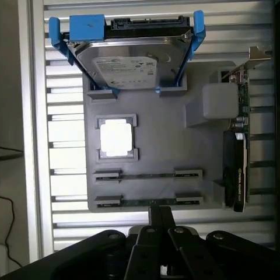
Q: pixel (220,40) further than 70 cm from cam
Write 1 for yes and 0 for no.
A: 0
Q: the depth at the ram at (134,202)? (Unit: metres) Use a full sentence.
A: Seen from the camera, the ram at (134,202) lies at a depth of 0.324 m.
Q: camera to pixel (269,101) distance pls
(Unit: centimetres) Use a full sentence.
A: The distance between the lens and pixel (269,101) is 32.2 cm.
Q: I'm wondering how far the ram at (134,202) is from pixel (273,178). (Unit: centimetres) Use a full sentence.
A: The distance of pixel (273,178) from the ram at (134,202) is about 20.2 cm.
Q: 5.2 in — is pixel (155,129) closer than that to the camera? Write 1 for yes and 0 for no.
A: 0
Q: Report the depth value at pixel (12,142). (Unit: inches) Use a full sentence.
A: Pixel (12,142) appears at a camera distance of 45.7 in.
